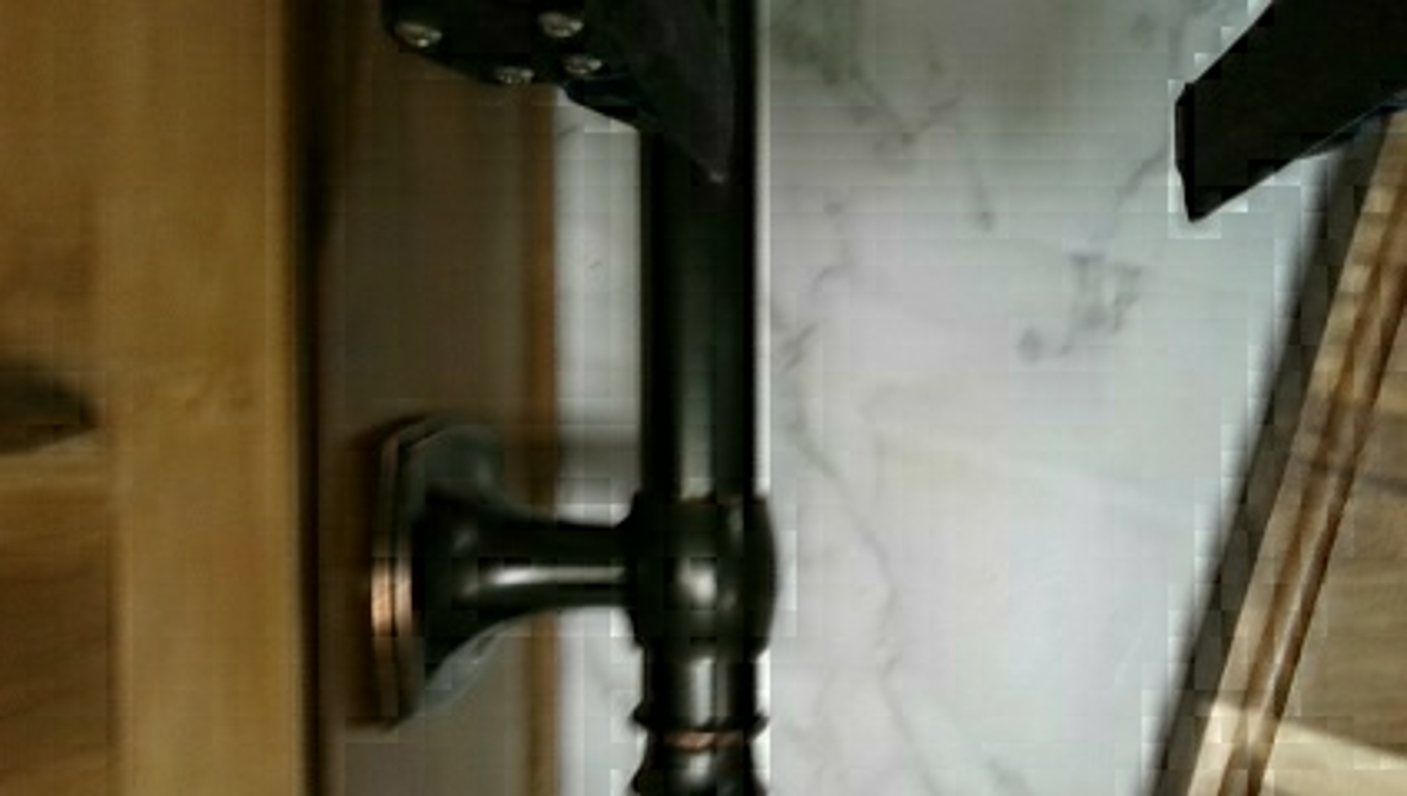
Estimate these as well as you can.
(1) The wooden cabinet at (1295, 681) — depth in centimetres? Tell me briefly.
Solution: Approximately 22 centimeters.
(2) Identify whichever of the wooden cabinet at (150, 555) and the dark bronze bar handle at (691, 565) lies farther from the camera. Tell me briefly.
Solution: The dark bronze bar handle sits farther back.
